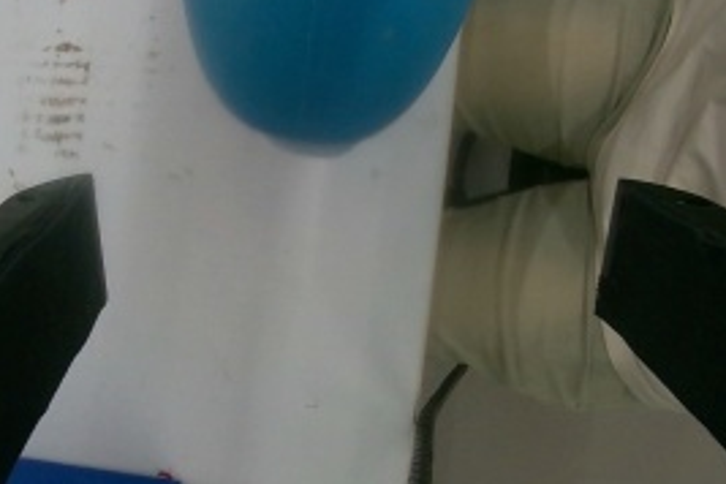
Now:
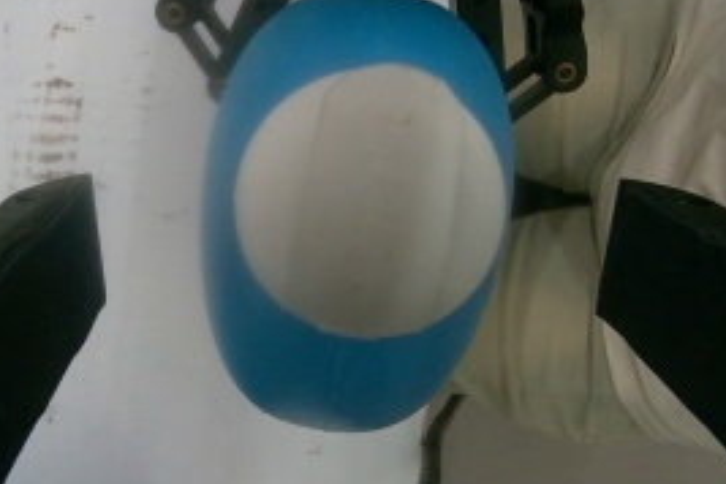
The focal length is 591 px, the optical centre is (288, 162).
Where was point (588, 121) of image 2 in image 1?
[586, 92]
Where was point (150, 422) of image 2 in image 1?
[155, 376]
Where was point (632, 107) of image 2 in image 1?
[629, 79]
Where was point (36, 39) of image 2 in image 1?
[46, 4]
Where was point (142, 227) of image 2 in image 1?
[148, 187]
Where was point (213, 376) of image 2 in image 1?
[216, 332]
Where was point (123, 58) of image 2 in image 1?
[130, 23]
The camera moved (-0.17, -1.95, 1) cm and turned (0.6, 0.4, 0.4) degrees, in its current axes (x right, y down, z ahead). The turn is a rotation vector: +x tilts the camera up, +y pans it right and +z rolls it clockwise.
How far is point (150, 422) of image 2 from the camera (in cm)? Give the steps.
Same point in image 1: (155, 376)
Lens distortion: small
Without the rotation = (155, 376) rotated by (-0.6, -0.4, -0.4) degrees = (152, 384)
Shift in y = 384 - 422 = -38 px
Pixels from centre = 384 - 162 = 222 px
Depth = (focal length * move down - pixels from centre * move ahead) / shift = (591 * (-1.95) - 222 * 1) / (-38) = (-1152.45 - 222) / (-38) = -1374.45 / (-38) = 36.2 cm
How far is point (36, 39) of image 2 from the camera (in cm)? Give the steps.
Same point in image 1: (46, 4)
Lens distortion: small
Without the rotation = (46, 4) rotated by (-0.6, -0.4, -0.4) degrees = (41, 12)
Shift in y = 12 - 39 = -27 px
Pixels from centre = 12 - 162 = -150 px
Depth = (focal length * move down - pixels from centre * move ahead) / shift = (591 * (-1.95) - (-150) * 1) / (-27) = (-1152.45 - (-150)) / (-27) = -1002.45 / (-27) = 37.1 cm
